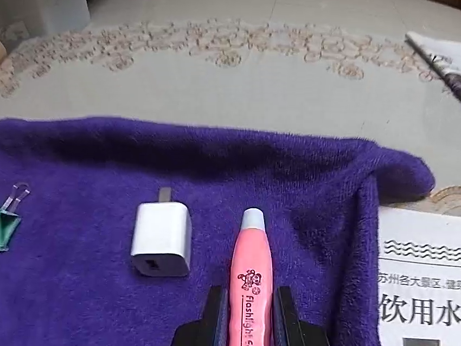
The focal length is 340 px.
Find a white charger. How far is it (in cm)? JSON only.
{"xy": [162, 241], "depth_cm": 14.9}
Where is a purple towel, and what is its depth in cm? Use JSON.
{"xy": [70, 276], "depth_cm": 16.7}
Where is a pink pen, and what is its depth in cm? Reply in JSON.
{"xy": [250, 319], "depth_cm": 11.5}
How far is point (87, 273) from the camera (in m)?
0.17
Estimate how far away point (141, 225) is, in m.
0.15
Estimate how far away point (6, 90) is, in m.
0.30
